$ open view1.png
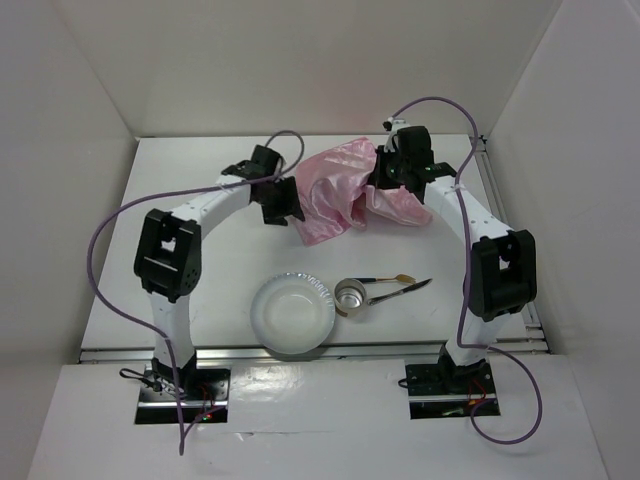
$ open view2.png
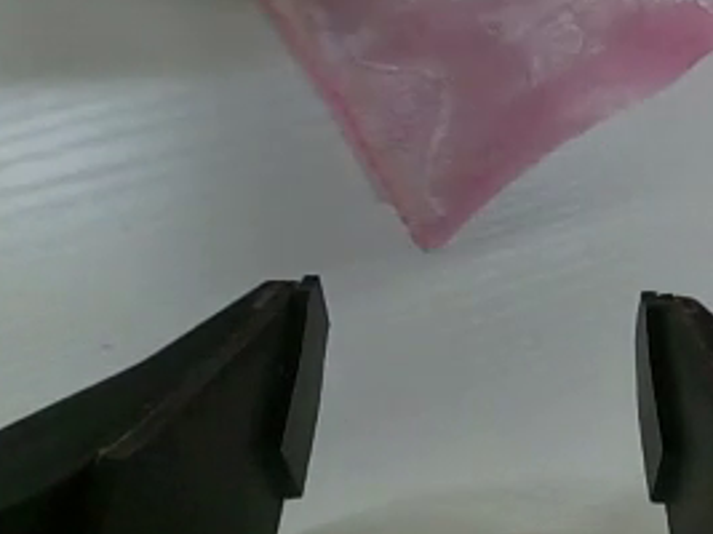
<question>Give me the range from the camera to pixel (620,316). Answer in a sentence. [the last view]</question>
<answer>The estimated depth of pixel (620,316) from the camera is 23.1 cm.</answer>
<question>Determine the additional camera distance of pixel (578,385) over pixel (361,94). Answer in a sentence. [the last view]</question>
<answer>Pixel (578,385) is farther from the camera than pixel (361,94) by 6.5 cm.</answer>
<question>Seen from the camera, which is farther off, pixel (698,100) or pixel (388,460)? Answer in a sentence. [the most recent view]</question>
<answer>When pixel (698,100) and pixel (388,460) are compared by camera distance, the farther is pixel (388,460).</answer>
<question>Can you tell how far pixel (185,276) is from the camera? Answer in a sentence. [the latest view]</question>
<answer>In camera coordinates, pixel (185,276) has a depth of 18.9 cm.</answer>
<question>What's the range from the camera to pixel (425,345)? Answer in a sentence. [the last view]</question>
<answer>The camera is separated from pixel (425,345) by 21.6 cm.</answer>
